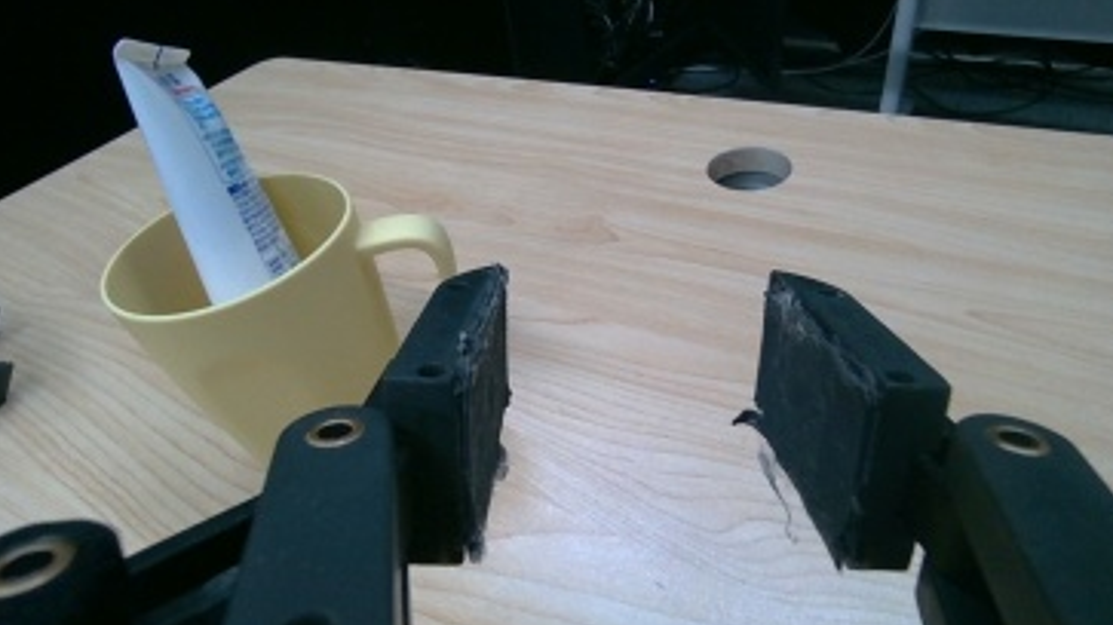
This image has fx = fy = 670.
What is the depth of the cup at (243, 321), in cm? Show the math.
Actual size ≈ 8.3 cm
Opposite edges: (178, 385), (357, 213)
Size in the image = √((357 - 178)² + (385 - 213)²) = 248 px
Distance = focal length · actual size / size in the image = 670 · 8.3 / 248 = 22.4 cm
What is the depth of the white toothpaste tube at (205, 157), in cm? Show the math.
Actual size ≈ 2.8 cm
Opposite edges: (159, 178), (235, 144)
Size in the image = √((235 - 159)² + (178 - 144)²) = 83 px
Distance = focal length · actual size / size in the image = 670 · 2.8 / 83 = 22.6 cm
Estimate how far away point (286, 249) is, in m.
0.248
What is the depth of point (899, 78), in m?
1.476
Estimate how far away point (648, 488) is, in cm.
24.8
